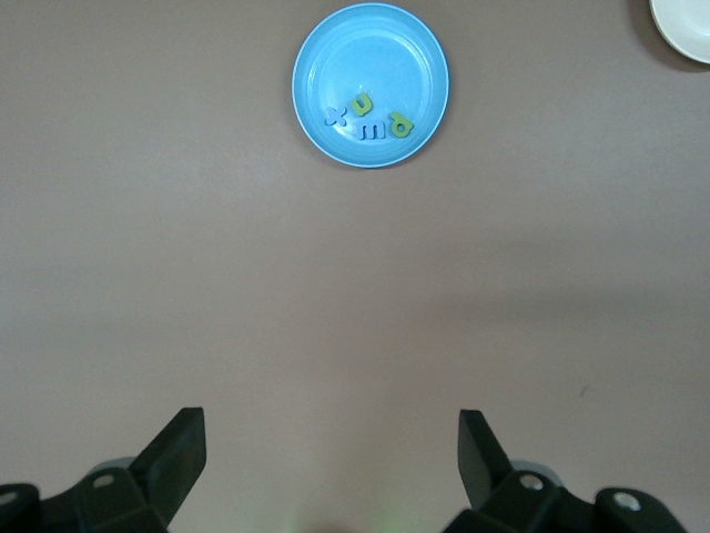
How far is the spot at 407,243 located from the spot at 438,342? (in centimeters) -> 15.2 cm.
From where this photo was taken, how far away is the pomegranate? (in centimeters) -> The camera can't see the pomegranate from here.
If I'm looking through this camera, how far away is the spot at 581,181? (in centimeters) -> 57.6 cm.
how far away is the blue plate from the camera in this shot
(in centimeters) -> 55.4 cm.
